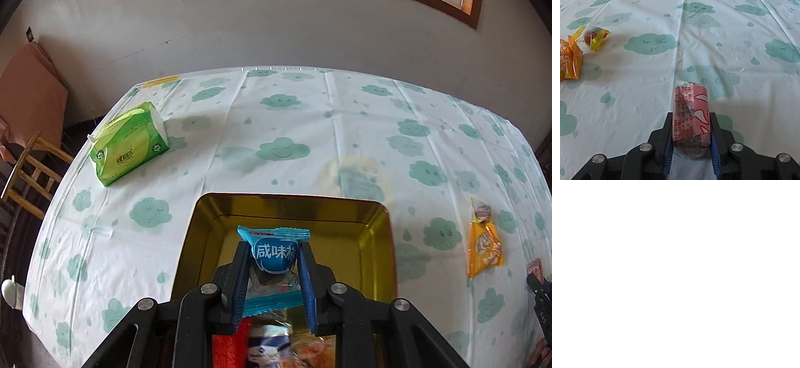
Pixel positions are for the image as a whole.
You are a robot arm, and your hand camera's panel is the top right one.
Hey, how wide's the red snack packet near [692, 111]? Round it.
1 inch
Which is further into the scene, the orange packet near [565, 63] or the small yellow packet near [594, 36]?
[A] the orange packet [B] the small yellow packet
B
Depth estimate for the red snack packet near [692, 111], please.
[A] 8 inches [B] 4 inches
B
